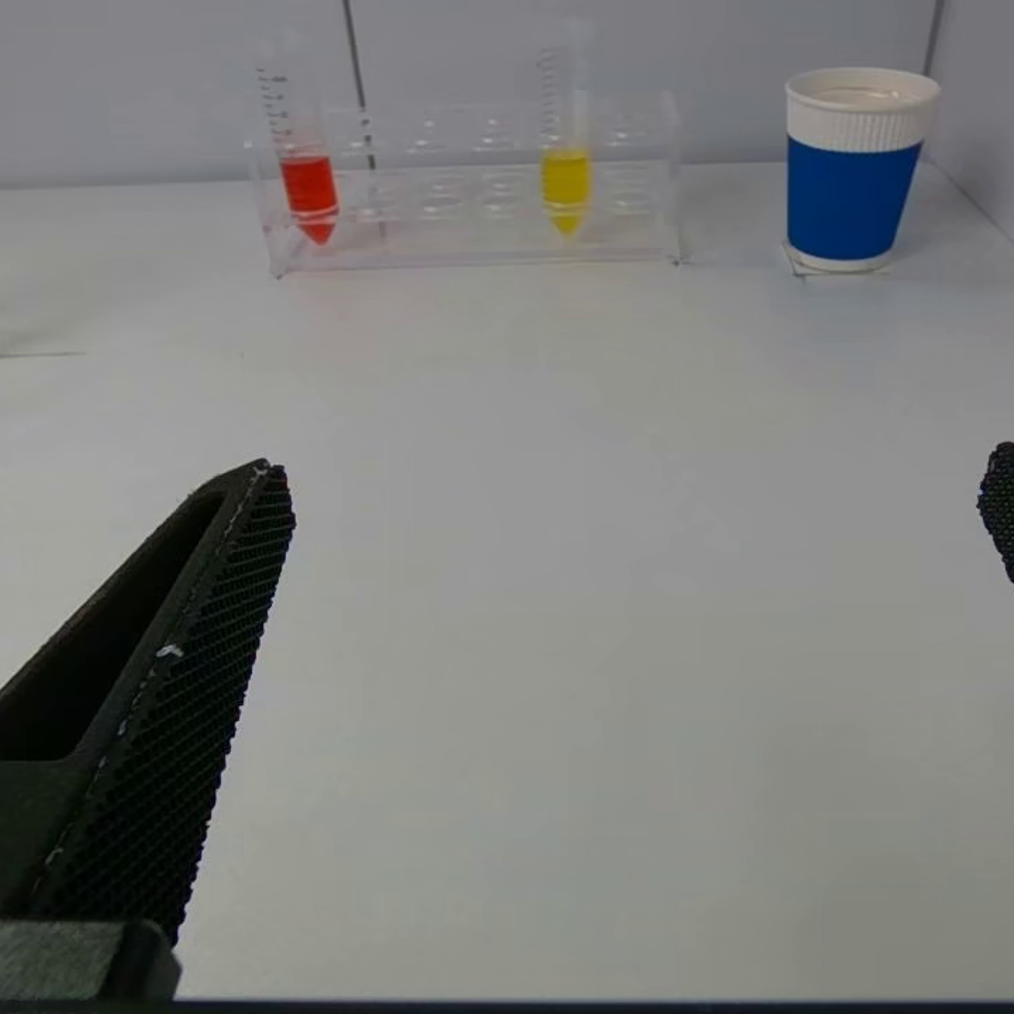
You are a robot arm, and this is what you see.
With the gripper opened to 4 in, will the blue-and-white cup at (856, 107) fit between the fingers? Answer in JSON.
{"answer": true}
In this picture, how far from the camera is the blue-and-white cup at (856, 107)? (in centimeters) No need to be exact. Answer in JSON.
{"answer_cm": 45}
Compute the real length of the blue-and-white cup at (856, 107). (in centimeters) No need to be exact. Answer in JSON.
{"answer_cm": 11}
